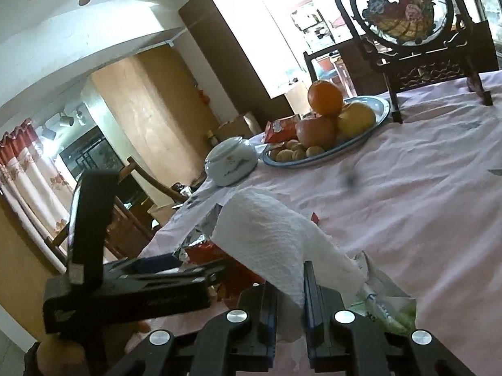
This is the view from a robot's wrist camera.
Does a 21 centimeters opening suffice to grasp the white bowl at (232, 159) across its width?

Yes

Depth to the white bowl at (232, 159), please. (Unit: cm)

57.0 centimeters

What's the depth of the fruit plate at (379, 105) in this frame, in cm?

51.1 centimeters

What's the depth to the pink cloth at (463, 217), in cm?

21.1 centimeters

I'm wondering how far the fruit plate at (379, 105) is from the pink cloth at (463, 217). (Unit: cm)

38.4 centimeters

